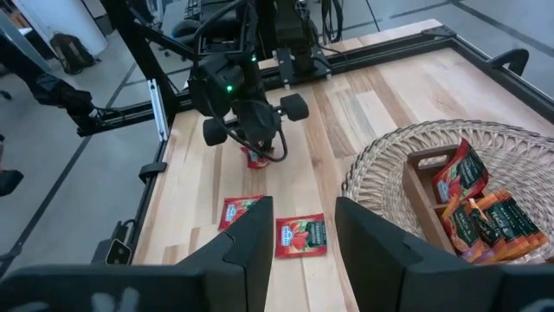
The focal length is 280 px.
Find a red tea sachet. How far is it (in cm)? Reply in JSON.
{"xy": [300, 235], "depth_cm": 41.5}
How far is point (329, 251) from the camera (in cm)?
39.2
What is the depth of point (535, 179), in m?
0.395
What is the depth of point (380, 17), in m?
2.987
